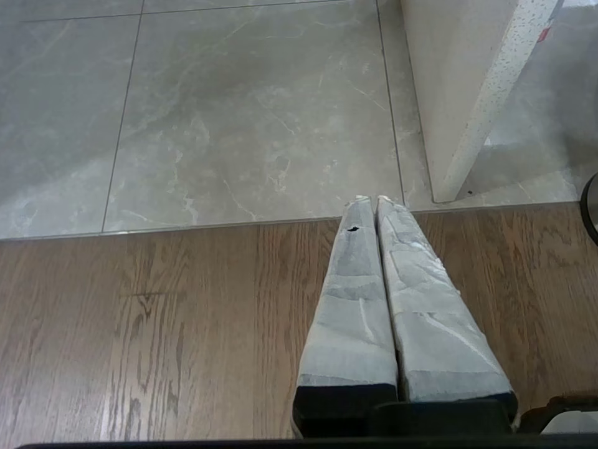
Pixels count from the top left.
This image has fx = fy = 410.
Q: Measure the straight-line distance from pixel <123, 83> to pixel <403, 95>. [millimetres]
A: 652
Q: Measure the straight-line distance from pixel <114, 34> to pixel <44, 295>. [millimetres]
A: 663
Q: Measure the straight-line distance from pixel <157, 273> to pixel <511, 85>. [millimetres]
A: 667
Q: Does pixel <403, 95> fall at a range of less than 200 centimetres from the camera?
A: yep
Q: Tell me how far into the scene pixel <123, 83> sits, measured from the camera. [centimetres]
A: 99.4
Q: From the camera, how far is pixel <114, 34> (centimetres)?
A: 106.4
